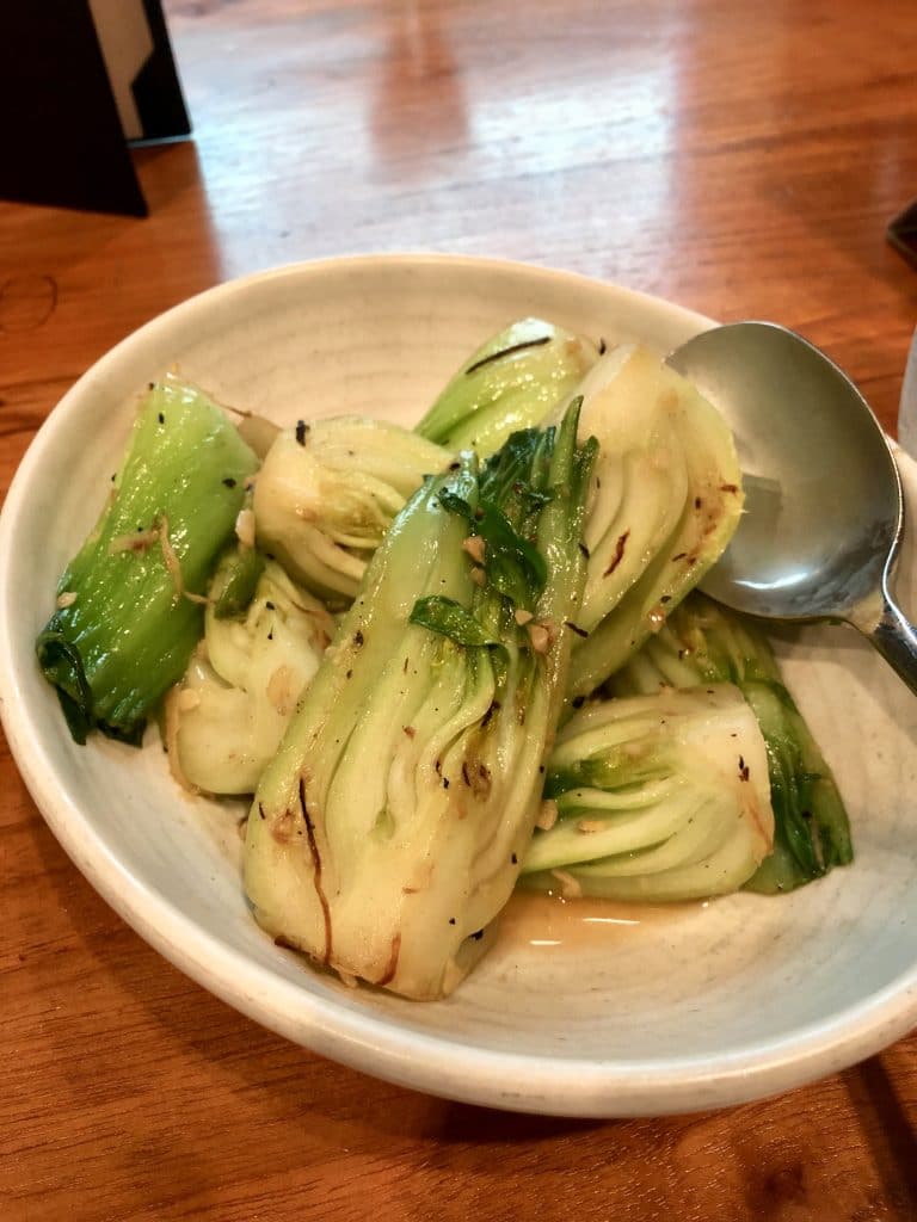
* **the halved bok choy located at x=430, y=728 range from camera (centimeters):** 24.1
